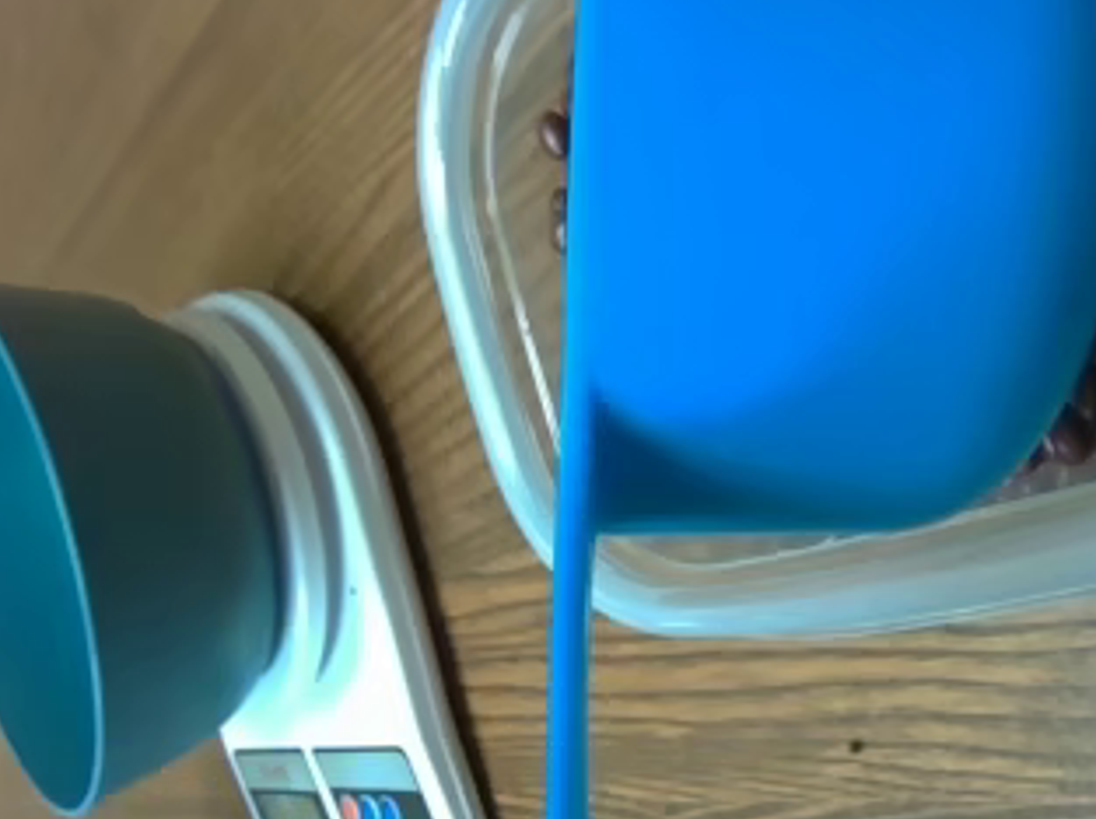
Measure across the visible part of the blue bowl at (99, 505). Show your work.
True size ≈ 13.9 cm
Edges: (45, 293), (163, 765)
Size in the image = sqrt((163 - 45)^2 + (765 - 293)^2) = 487 px
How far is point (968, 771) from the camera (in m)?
0.227
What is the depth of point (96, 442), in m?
0.295
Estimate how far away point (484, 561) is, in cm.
33.7
